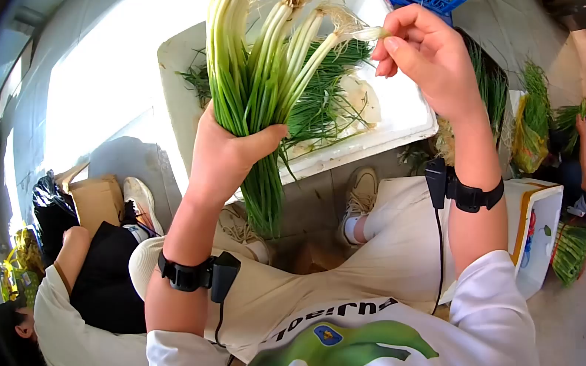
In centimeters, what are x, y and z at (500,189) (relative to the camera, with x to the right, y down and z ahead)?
(24.9, 0.6, 19.0)

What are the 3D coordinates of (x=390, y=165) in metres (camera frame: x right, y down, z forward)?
(0.341, -0.062, 0.755)

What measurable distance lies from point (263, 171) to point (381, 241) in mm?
328

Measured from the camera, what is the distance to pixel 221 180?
0.683ft

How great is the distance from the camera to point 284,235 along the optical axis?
0.772 metres

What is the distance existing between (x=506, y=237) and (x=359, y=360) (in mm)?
269

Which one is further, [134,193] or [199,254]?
[134,193]

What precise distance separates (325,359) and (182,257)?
213 millimetres

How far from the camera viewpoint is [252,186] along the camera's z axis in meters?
0.280

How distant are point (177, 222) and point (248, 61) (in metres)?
0.180

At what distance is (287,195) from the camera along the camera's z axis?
744mm

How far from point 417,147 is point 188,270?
0.788 m

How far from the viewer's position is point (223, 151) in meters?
0.205

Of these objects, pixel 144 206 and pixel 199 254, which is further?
pixel 144 206

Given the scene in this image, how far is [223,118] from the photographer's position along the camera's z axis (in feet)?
0.664

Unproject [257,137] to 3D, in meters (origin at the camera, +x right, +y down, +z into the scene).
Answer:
(-0.033, -0.042, 0.209)

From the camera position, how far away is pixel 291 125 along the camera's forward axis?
666 mm

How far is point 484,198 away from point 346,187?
0.554m

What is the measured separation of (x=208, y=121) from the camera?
0.686ft

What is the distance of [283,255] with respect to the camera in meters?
0.730
